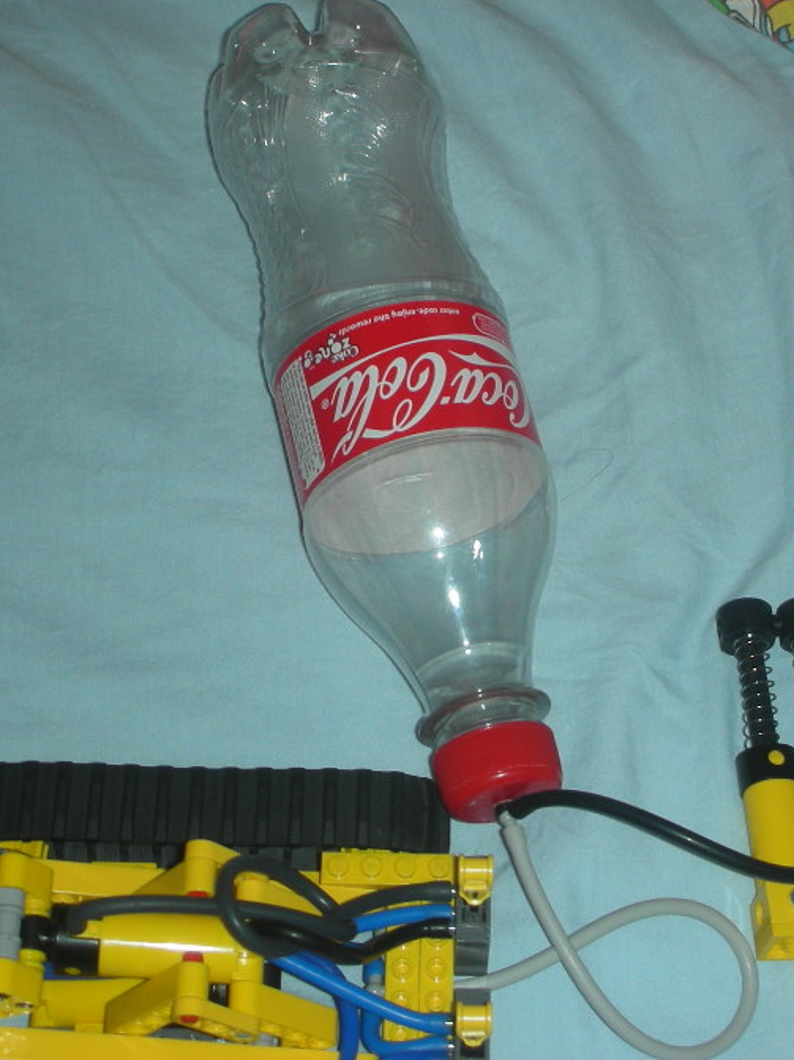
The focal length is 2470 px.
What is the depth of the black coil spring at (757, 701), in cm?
63.8
